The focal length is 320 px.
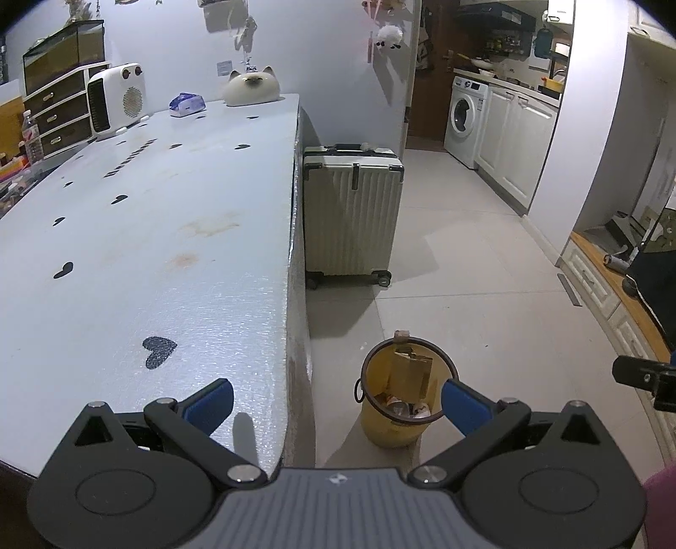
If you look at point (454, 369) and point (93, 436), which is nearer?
point (93, 436)

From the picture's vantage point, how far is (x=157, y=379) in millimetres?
170

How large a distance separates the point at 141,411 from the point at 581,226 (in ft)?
6.59

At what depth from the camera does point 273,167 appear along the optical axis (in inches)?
15.83

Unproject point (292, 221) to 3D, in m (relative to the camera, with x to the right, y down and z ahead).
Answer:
(-0.045, -0.086, 0.302)

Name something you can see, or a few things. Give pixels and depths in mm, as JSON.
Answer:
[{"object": "tissue pack", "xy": [186, 104], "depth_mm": 731}, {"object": "yellow trash bin", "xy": [395, 416], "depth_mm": 679}, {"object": "white suitcase", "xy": [351, 216], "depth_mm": 1107}, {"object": "white heater", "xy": [116, 99], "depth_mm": 628}, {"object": "pale table", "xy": [148, 237], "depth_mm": 281}]

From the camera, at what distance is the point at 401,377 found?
2.644 feet

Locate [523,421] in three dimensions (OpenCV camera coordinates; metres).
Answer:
(0.055, 0.034, 0.078)

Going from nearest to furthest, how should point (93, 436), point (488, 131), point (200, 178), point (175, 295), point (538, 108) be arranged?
point (93, 436) < point (175, 295) < point (200, 178) < point (538, 108) < point (488, 131)

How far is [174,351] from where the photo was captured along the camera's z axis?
186mm

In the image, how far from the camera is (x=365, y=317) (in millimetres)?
1235

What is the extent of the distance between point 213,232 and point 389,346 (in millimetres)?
629

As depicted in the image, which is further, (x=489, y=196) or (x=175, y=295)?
(x=489, y=196)

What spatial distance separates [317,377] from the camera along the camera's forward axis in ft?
3.41

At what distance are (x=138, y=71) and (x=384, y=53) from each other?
0.86 m

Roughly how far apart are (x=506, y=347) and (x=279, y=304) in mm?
1194

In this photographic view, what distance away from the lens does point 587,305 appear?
133.0 cm

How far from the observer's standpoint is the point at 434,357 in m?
0.82
